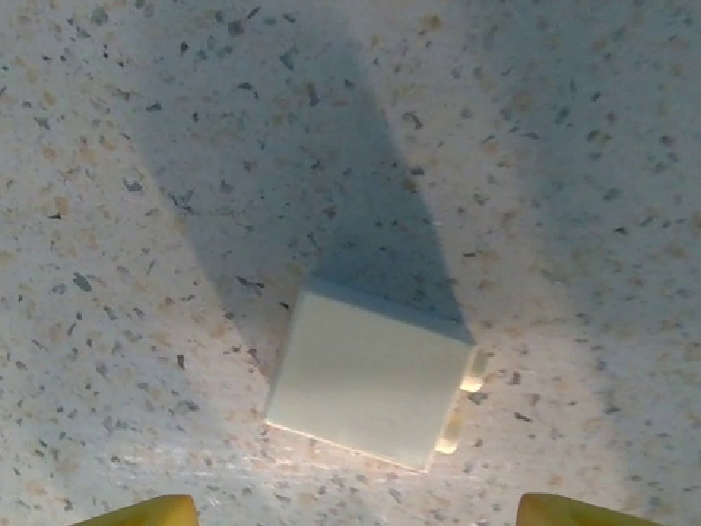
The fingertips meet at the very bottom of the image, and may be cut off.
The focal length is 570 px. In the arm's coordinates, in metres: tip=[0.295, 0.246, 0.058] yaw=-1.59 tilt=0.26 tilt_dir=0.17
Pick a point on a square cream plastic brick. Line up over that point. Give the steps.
Square cream plastic brick: at (368, 380)
Going straight down, the gripper lands at: (363, 442)
Error right in the image ≈ 0.002 m
Error up in the image ≈ 0.014 m
Image right, in the arm's axes = (cos(yaw), sin(yaw)) = (cos(-1.59), sin(-1.59)) = (-0.019, -1.000)
Image up, in the arm's axes = (-sin(yaw), cos(yaw)) = (1.000, -0.019)
Move = error right · image right + error up · image up = 0.002 · (-0.019, -1.000) + 0.014 · (1.000, -0.019) = (0.014, -0.002) m
Goal = tip + move = (0.295, 0.246) + (0.014, -0.002) = (0.309, 0.244) m
Length of the move = √(0.014² + (-0.002)²) = 0.014 m
Lined up to begin with (within 0.02 m)? 0.014 < 0.02, so yes
